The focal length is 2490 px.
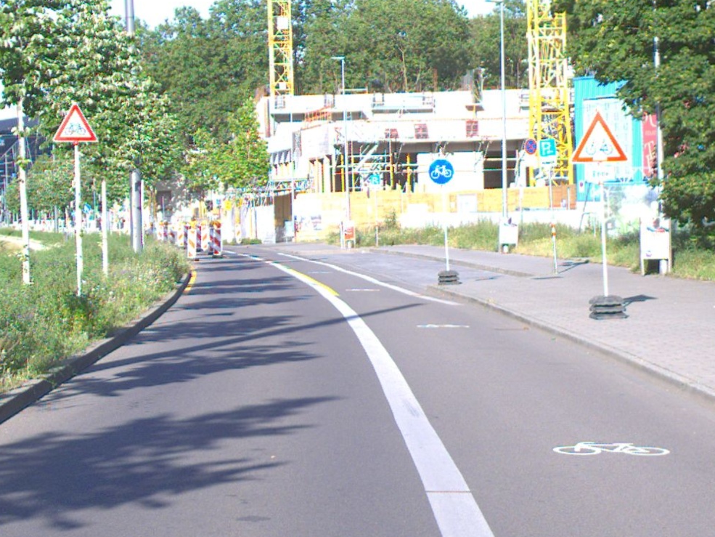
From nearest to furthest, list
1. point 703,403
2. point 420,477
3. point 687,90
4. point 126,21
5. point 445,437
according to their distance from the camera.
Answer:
point 420,477 → point 445,437 → point 703,403 → point 126,21 → point 687,90

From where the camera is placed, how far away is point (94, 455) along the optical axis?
1639cm

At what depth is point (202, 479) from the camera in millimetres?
14875

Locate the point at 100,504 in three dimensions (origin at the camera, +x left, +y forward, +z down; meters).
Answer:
(1.39, 13.48, 1.27)

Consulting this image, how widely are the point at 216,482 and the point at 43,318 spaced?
11.1 metres

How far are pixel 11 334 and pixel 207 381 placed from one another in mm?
1922

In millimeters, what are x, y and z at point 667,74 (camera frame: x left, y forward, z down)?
(-6650, 53469, -4130)

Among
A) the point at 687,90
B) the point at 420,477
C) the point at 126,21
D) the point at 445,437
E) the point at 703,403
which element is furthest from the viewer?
the point at 687,90

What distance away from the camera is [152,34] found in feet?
145

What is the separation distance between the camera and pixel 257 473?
49.6 feet

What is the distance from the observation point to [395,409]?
20.4 metres

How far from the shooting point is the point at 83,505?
13420mm

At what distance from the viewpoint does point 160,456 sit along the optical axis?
1634 centimetres

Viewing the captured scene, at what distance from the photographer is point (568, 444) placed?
56.9 ft

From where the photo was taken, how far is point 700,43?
5558cm

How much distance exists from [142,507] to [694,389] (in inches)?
388

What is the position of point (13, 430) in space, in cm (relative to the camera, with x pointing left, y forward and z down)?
(251, 1810, 117)

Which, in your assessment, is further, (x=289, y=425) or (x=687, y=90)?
(x=687, y=90)

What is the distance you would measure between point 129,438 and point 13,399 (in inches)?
100.0

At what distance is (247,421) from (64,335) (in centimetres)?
613

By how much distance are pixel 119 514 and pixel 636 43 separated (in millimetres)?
42846
